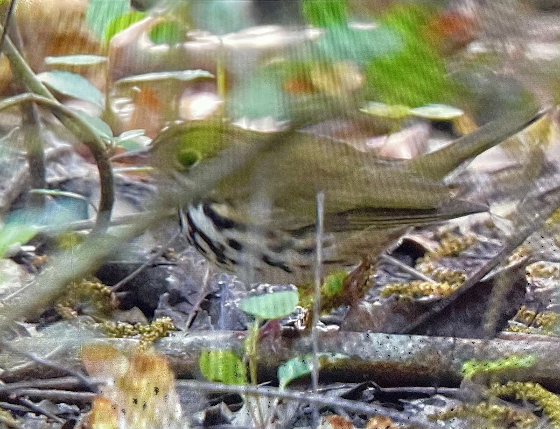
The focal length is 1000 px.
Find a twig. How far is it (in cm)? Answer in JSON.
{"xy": [30, 128], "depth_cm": 36.0}
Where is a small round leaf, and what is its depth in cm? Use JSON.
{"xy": [304, 366], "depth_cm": 29.3}
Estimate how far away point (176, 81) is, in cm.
27.9
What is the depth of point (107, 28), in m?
0.284
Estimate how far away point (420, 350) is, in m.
0.313
